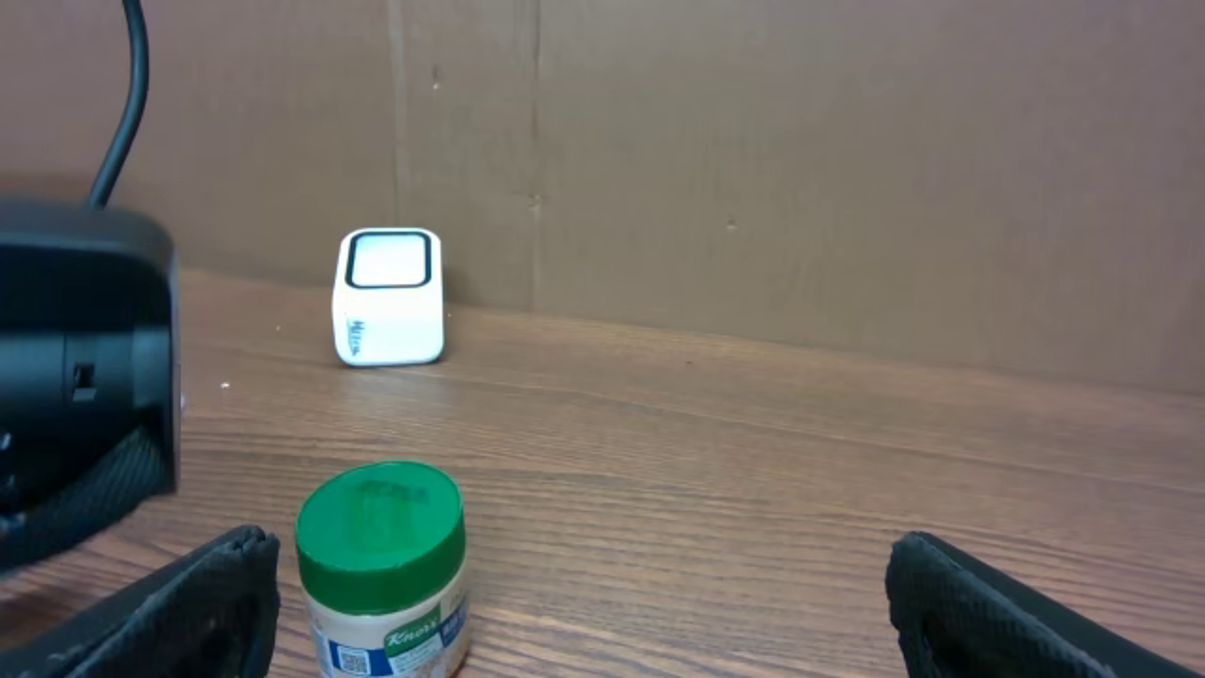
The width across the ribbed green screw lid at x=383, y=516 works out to 61 mm.
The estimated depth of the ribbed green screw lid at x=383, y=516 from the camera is 247 mm.
